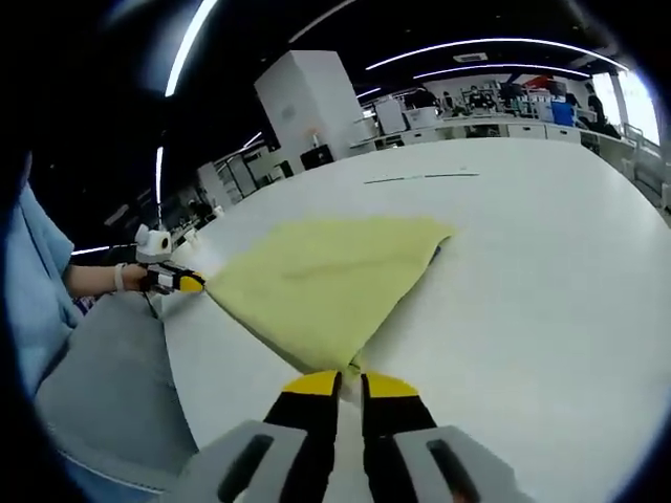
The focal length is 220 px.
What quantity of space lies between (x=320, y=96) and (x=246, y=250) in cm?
273.5

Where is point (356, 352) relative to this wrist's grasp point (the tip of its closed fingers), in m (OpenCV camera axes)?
(-0.004, 0.002, 0.014)

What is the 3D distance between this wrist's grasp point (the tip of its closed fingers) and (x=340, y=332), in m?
0.037

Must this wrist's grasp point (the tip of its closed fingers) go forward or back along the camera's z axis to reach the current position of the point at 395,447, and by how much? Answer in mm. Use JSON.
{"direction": "back", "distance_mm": 79}

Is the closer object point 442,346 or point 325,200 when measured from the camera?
point 442,346

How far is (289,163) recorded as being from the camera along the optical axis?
3055 mm

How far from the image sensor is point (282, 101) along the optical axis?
2.326 metres

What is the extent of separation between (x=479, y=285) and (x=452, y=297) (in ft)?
0.087

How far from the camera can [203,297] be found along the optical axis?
0.334m

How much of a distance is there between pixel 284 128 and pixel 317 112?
0.684m

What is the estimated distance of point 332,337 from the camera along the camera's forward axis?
0.523ft

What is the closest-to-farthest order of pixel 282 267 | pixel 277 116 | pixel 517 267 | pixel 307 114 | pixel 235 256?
pixel 517 267
pixel 282 267
pixel 235 256
pixel 307 114
pixel 277 116

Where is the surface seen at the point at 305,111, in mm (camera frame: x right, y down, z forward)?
(-519, -1994, 2288)

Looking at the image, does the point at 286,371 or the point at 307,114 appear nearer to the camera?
the point at 286,371

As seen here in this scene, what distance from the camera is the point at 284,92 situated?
87.18 inches

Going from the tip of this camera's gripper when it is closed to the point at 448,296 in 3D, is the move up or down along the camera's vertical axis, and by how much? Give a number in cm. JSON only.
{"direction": "up", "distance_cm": 3.3}

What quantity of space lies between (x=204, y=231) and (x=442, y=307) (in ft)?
4.396

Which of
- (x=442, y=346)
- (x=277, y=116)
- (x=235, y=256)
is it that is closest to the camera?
(x=442, y=346)

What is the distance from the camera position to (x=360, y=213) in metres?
0.372

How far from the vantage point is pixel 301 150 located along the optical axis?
2738 millimetres

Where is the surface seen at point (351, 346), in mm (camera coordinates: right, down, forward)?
(4, 54, 145)

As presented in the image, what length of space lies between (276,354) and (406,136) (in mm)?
2385

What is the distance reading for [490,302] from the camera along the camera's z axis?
0.140 metres

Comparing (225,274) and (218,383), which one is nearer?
(218,383)

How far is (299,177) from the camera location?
1220 mm

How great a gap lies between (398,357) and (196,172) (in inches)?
274.04

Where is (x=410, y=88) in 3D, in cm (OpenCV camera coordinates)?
(178.2, -497.1, 446.4)
